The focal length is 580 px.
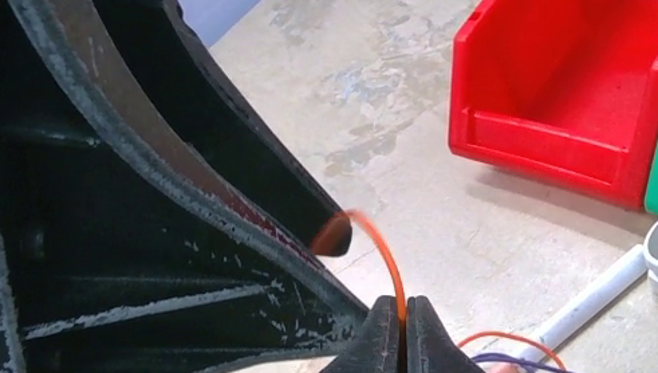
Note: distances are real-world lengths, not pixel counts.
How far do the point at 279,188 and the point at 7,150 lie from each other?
3.05 inches

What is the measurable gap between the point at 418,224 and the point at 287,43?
0.919 feet

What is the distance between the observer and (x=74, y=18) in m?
0.095

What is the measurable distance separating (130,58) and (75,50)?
0.056 meters

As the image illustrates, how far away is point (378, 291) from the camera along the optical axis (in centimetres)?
34.5

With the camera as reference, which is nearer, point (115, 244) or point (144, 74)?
point (115, 244)

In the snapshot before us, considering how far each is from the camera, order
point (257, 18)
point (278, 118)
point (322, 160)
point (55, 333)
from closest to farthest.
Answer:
1. point (55, 333)
2. point (322, 160)
3. point (278, 118)
4. point (257, 18)

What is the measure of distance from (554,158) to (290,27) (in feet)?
1.177

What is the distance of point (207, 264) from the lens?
129mm

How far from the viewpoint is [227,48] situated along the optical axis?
0.626 meters

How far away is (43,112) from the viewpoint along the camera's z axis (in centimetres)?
10.4

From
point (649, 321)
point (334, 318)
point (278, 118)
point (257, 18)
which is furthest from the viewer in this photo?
point (257, 18)

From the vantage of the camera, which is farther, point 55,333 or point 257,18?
point 257,18

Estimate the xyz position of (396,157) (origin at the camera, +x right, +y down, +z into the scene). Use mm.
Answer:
(48, -19, 407)

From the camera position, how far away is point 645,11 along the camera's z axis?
1.206ft

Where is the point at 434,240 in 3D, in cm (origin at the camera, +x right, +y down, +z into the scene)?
(6.4, 3.3, 34.6)

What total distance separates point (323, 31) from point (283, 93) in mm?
74

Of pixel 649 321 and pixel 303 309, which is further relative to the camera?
pixel 649 321

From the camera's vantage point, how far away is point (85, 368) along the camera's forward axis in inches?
5.22

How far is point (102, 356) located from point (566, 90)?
1.049 feet

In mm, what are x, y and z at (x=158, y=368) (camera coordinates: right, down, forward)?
(-39, 42, 135)

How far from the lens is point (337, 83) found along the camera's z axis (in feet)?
1.619

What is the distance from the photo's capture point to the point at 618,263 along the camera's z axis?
10.49 inches
